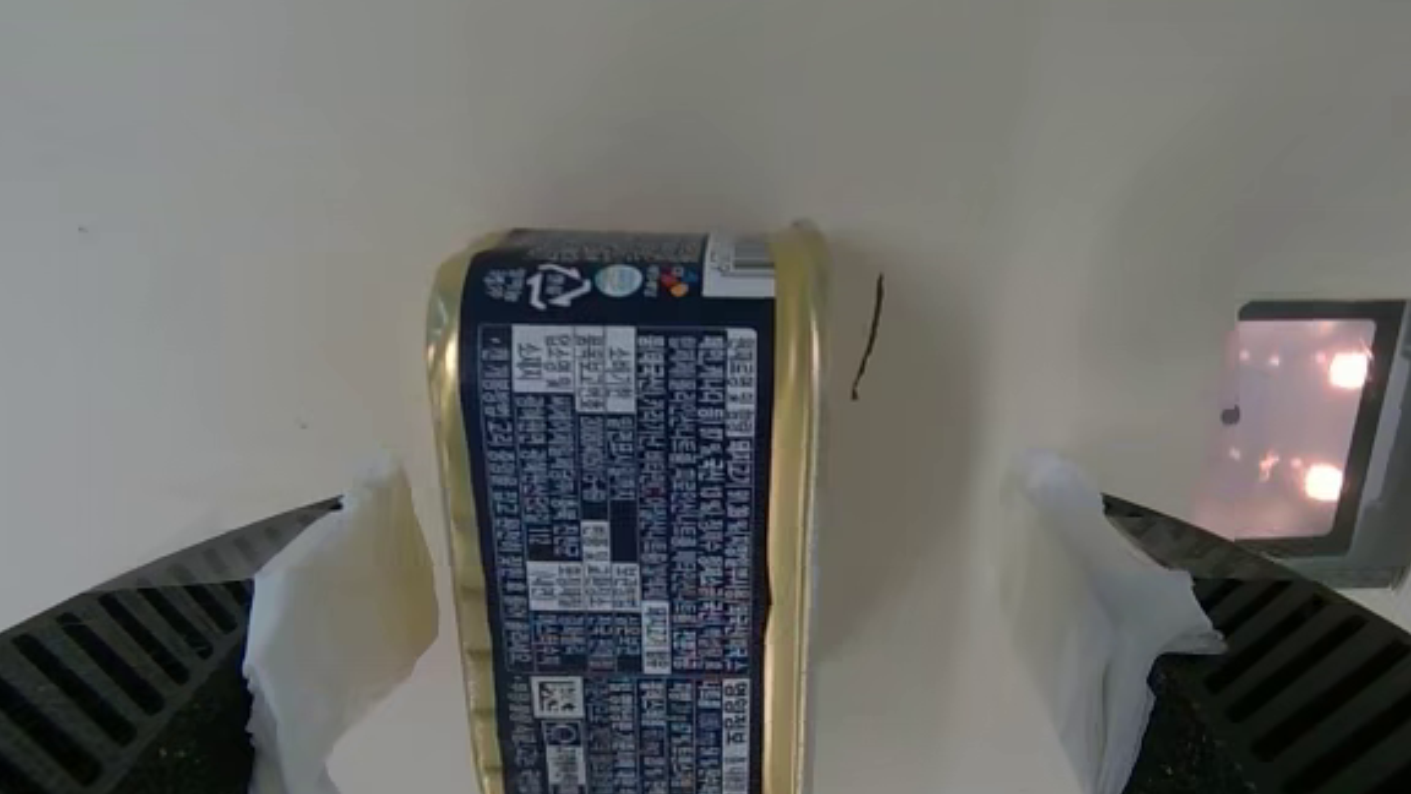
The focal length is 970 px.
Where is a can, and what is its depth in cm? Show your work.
Location: (625, 381)
Edges: (450, 527), (812, 540)
Span in pixels = √((812 − 450)² + (540 − 527)²) = 362 px
Real span ≈ 4.7 cm
Distance = focal length × real span ÷ span in pixels = 970 × 4.7 ÷ 362 = 12.6 cm
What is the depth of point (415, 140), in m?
0.15
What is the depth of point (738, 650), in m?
0.13
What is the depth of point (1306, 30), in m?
0.16
